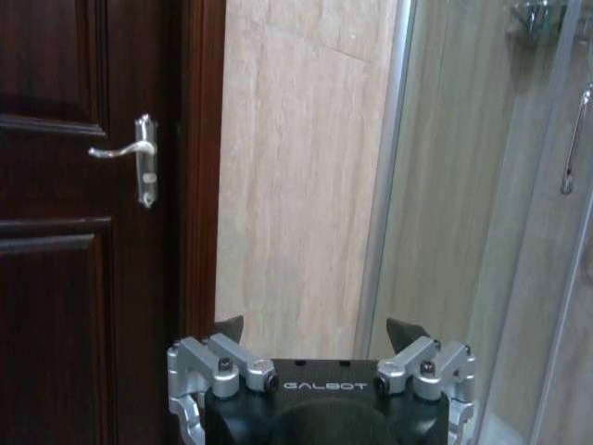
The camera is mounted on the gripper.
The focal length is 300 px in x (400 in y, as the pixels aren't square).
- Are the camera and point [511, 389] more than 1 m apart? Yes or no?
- no
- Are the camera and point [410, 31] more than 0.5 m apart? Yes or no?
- yes
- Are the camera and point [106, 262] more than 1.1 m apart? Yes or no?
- no
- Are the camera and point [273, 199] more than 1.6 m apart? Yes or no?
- no
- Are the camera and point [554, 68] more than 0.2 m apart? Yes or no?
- yes
